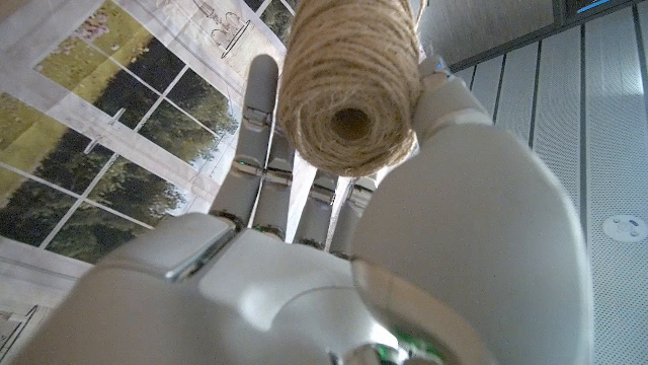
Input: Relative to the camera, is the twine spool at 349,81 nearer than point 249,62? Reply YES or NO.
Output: YES
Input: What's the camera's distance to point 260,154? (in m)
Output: 0.109m
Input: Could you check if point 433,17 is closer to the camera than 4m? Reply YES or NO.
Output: YES
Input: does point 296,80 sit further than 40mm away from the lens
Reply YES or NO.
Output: YES
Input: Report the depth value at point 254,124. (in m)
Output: 0.108m
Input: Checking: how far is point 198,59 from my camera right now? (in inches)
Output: 17.2in
